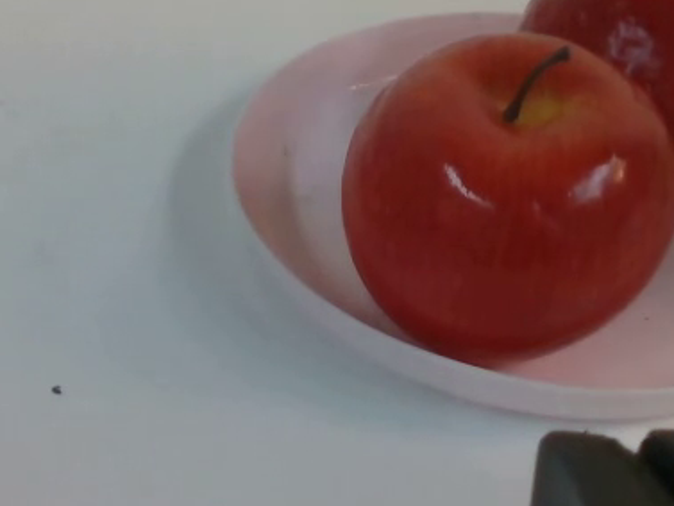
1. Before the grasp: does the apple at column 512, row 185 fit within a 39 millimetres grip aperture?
No.
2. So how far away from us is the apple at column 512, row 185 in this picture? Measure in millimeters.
235
